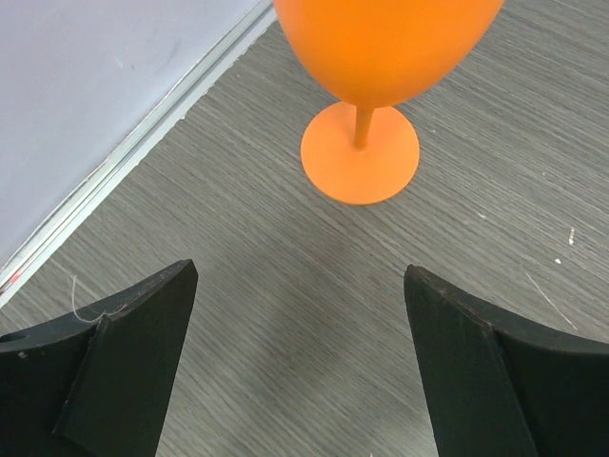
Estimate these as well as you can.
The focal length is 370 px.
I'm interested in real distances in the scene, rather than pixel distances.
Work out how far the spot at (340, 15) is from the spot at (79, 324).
About 100 millimeters
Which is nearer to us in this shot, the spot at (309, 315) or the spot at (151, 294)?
The spot at (151, 294)
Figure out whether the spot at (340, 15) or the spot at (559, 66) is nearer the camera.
The spot at (340, 15)
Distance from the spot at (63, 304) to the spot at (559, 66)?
About 352 millimeters
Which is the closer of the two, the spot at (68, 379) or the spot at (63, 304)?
The spot at (68, 379)
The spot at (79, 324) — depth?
About 84 millimeters
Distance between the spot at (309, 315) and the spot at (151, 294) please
About 116 millimeters
